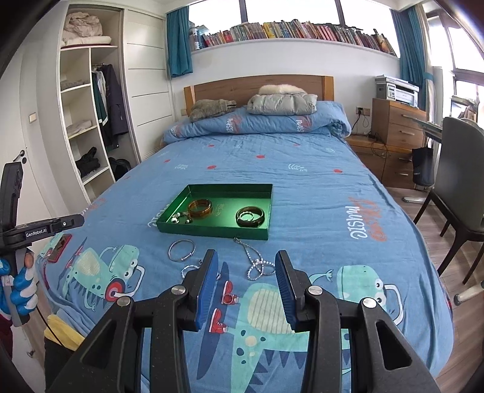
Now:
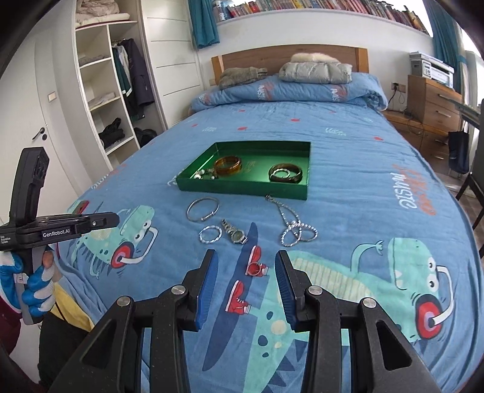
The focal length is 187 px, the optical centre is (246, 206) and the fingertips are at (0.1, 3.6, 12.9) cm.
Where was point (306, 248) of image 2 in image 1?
[267, 280]
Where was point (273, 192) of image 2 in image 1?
[240, 234]
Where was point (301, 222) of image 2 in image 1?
[263, 259]
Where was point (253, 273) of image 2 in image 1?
[227, 302]
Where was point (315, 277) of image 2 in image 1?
[276, 303]
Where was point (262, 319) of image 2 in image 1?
[238, 335]
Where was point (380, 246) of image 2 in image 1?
[329, 274]
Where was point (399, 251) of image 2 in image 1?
[348, 277]
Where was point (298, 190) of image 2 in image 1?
[260, 232]
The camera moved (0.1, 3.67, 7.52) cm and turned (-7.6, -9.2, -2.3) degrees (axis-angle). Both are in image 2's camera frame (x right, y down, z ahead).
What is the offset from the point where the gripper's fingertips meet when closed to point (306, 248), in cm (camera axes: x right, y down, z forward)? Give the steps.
In image 1: (267, 280)
Lens distortion: too large to triangulate
Estimated depth ≈ 26.3 cm
Right of the camera ≈ 8.9 cm
Down from the camera ≈ 6.2 cm
From the fingertips = (right, down, depth) - fingertips = (8.9, 6.2, 26.3) - (0.1, 3.6, 12.9) = (8.8, 2.6, 13.4) cm
Would closing now pinch that exact spot? no
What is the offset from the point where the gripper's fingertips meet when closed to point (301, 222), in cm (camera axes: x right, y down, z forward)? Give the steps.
In image 1: (263, 259)
Lens distortion: too large to triangulate
Estimated depth ≈ 30.3 cm
Right of the camera ≈ 9.2 cm
Down from the camera ≈ 2.7 cm
From the fingertips = (right, down, depth) - fingertips = (9.2, 2.7, 30.3) - (0.1, 3.6, 12.9) = (9.1, -0.9, 17.4) cm
Would closing now pinch that exact spot? no
